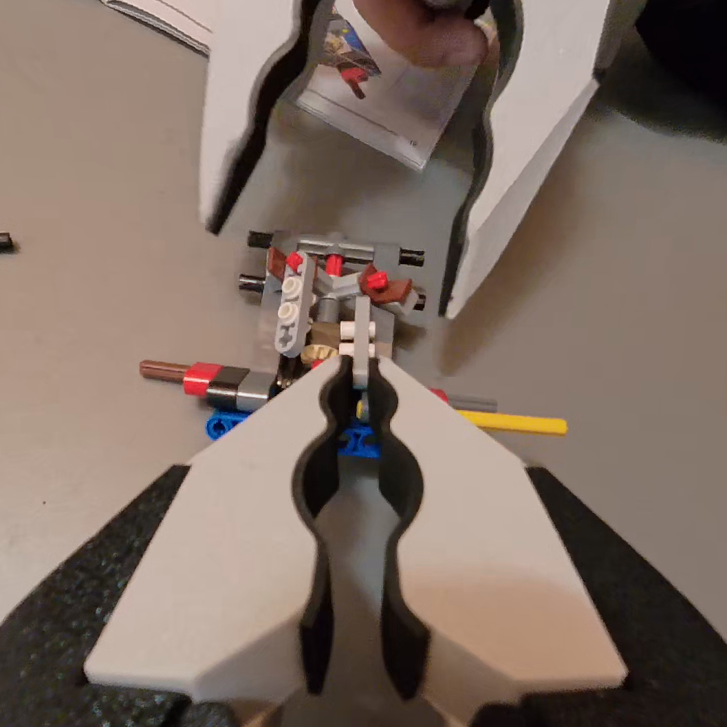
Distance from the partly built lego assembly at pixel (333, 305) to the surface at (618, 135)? About 7.1 in
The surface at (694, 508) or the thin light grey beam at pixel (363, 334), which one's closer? The thin light grey beam at pixel (363, 334)
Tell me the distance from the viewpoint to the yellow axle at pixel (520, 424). About 5.9 in
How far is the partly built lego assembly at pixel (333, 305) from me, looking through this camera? About 6.6 in
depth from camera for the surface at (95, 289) About 6.7 in
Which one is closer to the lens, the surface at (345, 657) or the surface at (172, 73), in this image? The surface at (345, 657)
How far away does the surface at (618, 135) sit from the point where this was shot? About 10.5 in
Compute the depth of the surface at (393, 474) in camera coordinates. About 4.0 in
